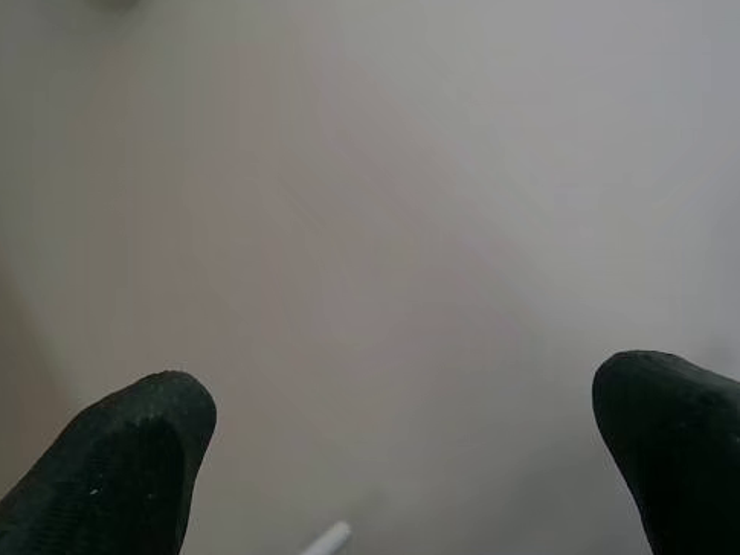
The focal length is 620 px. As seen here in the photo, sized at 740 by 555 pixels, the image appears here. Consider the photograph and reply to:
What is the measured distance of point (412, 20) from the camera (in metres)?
0.82

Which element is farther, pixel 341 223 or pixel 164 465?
pixel 341 223

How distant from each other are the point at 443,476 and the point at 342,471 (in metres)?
0.17

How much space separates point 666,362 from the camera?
0.320ft

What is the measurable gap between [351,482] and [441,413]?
0.21 meters

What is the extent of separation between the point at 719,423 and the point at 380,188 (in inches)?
30.08

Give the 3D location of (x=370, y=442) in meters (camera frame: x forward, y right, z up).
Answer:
(0.865, 0.000, -0.236)

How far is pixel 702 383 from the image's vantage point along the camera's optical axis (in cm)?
7.8

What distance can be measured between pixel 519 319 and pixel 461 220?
0.473 feet

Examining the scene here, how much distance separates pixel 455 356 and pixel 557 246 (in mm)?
186

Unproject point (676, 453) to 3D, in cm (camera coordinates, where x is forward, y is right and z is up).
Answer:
(7.7, 3.9, -2.2)

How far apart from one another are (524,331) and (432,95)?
1.051 feet

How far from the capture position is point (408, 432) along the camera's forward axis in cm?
82.8

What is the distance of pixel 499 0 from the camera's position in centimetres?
79.0

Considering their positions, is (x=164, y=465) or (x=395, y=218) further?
(x=395, y=218)

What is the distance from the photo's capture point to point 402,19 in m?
0.82

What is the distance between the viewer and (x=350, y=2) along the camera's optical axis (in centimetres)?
84.9

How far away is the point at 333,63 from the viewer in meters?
0.86

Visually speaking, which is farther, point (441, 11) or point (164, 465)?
point (441, 11)

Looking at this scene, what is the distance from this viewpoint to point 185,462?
0.08 metres

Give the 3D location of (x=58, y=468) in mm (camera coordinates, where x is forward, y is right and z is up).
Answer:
(66, -34, -21)
